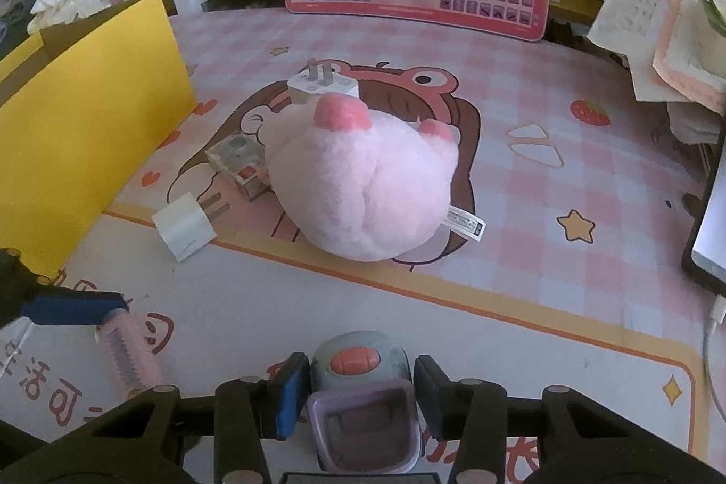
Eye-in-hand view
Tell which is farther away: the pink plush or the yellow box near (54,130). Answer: yellow box
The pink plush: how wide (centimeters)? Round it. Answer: 6
